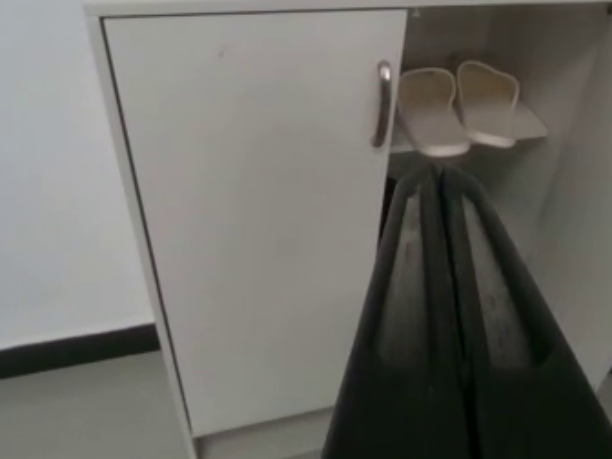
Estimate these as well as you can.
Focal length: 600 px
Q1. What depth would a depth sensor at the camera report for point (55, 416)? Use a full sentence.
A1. Point (55, 416) sits 109.7 cm from the camera.

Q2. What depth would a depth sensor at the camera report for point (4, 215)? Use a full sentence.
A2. Point (4, 215) sits 93.4 cm from the camera.

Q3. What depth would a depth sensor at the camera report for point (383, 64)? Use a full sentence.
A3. Point (383, 64) sits 54.3 cm from the camera.

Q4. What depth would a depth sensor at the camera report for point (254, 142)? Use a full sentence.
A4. Point (254, 142) sits 57.1 cm from the camera.

